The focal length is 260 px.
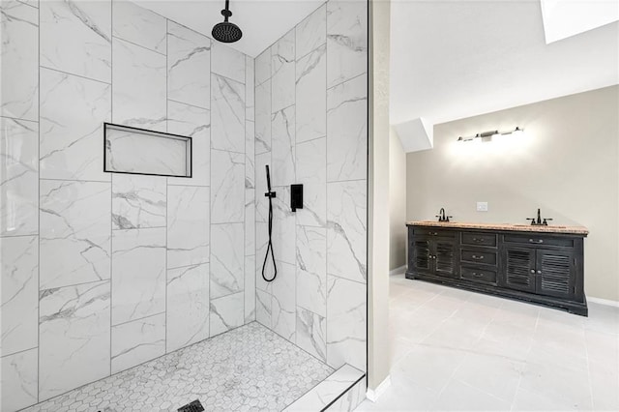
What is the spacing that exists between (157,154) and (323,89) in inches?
52.0

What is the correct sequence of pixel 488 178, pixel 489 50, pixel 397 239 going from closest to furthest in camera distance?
pixel 489 50
pixel 488 178
pixel 397 239

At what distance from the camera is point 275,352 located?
6.38 ft

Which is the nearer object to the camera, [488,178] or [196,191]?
[196,191]

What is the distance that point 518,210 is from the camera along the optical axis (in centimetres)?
372

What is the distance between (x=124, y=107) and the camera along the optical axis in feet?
5.77

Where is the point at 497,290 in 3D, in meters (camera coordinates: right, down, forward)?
(2.48, 1.11, 3.42)

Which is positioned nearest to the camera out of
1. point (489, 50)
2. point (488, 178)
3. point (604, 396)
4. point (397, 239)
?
point (604, 396)

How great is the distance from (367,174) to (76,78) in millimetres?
1870

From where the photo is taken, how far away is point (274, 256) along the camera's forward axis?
7.44 ft

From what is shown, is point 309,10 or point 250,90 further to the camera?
point 250,90

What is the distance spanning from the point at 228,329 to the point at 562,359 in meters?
2.70

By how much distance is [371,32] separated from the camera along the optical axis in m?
1.52

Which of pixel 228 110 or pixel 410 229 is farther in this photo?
pixel 410 229

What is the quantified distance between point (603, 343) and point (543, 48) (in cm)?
268

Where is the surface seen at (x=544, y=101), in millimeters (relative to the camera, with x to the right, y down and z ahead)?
(3197, -1431, 3545)

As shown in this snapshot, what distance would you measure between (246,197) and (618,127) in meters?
4.33

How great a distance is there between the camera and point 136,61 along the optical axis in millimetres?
1801

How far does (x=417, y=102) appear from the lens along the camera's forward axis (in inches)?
144

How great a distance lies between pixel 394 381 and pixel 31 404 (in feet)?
7.05

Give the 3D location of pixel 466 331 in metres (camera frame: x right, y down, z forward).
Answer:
(1.50, 1.19, 2.48)

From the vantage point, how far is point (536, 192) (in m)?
3.59

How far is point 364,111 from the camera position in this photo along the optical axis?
1.57 metres
